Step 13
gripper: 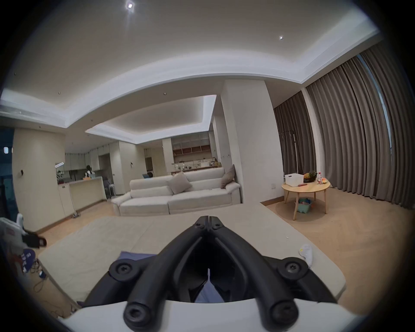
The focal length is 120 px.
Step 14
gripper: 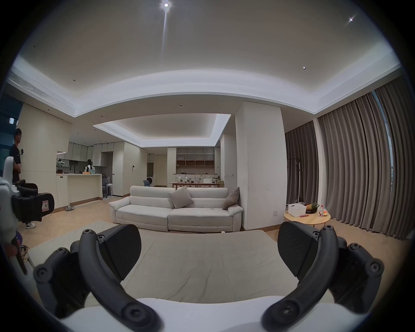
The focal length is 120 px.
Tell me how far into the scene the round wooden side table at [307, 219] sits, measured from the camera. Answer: The round wooden side table at [307, 219] is at a depth of 1.24 m.
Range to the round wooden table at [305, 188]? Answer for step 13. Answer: From where the picture was taken, the round wooden table at [305, 188] is about 1.29 m away.
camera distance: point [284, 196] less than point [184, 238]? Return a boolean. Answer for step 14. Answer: False
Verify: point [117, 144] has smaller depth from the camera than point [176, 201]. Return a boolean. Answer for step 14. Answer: False
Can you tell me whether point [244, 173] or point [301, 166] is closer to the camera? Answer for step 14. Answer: Comparing point [244, 173] with point [301, 166], the nearer to the camera is point [244, 173].
